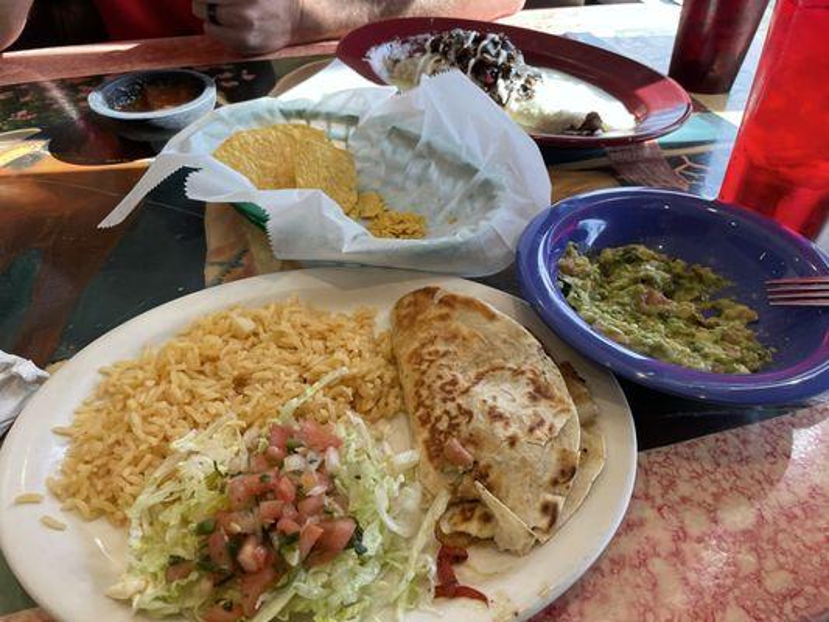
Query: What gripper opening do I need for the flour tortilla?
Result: 8.1 cm
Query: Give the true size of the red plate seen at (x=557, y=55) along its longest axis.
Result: 29.8 cm
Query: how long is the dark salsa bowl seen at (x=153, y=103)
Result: 9.1 cm
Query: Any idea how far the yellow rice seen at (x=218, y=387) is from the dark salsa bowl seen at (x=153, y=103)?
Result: 30.0 cm
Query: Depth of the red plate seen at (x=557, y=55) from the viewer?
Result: 86.6 cm
